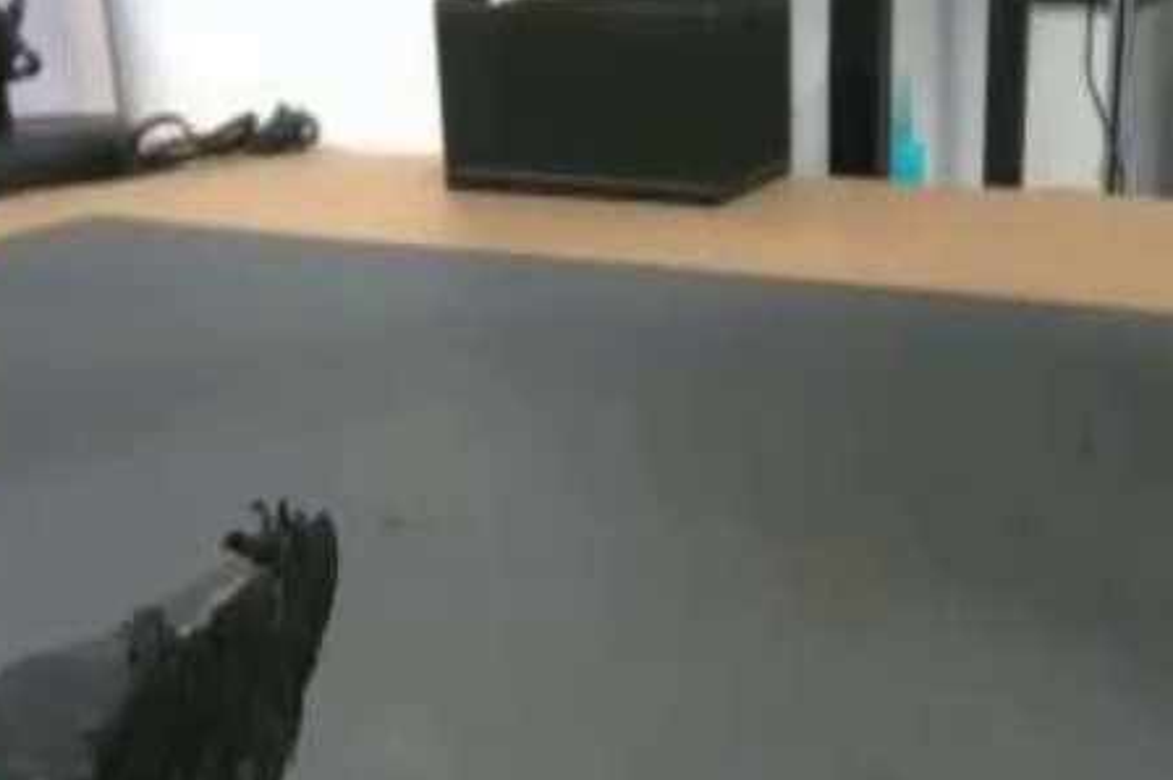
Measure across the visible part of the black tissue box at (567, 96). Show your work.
Real span ≈ 22.4 cm
Endpoints: (442, 99), (788, 91)
Span in the image = √((788 − 442)² + (99 − 91)²) = 346 px
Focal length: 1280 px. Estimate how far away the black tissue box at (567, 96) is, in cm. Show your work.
Distance from the camera = focal length × real span ÷ span in the image = 1280 × 22.4 ÷ 346 = 82.9 cm
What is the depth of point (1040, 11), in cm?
189.1
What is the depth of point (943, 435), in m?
0.45
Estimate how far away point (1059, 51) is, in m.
1.90
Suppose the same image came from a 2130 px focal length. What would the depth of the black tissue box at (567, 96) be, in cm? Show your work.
Distance from the camera = focal length × real span ÷ span in the image = 2130 × 22.4 ÷ 346 = 137.9 cm
